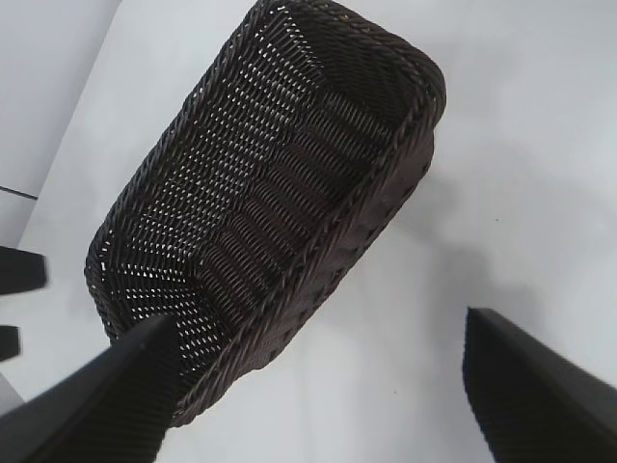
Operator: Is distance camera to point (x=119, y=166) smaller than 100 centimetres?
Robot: Yes.
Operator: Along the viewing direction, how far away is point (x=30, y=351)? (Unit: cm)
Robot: 56.3
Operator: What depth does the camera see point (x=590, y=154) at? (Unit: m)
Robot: 0.310
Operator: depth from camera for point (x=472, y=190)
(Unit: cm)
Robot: 34.2
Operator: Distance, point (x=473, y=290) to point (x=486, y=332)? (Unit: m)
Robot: 0.225
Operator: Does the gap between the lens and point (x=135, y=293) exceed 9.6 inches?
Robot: Yes.
